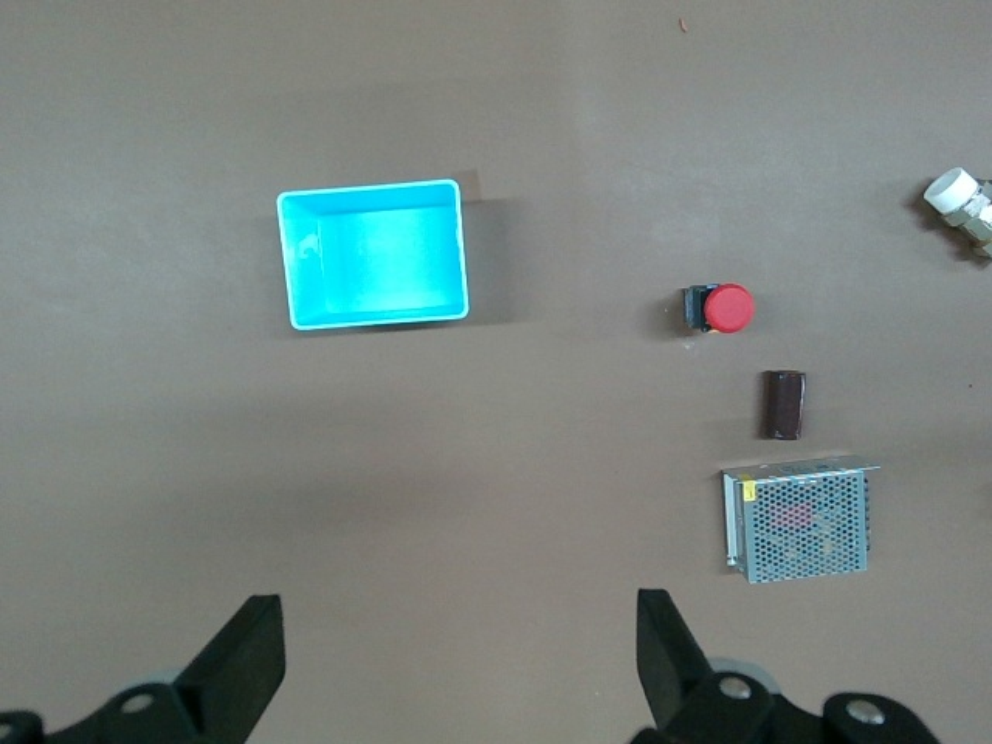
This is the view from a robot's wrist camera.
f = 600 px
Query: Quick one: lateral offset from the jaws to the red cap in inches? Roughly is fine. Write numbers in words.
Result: Eight inches right.
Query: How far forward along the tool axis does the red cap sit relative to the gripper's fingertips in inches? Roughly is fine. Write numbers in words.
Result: Thirteen inches.
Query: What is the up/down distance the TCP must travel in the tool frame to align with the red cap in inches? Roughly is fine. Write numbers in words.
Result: Four inches up.
